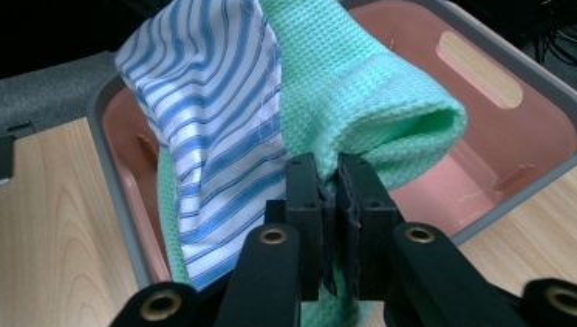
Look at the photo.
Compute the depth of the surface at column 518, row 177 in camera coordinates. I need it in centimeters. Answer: 24.8 centimeters
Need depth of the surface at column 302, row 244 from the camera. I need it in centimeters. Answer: 7.7 centimeters
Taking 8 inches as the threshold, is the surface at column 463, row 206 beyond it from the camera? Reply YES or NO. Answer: YES
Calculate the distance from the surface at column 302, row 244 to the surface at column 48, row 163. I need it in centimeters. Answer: 29.1 centimeters
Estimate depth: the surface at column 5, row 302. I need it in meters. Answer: 0.226 meters
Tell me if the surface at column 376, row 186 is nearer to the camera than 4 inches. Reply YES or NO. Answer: YES
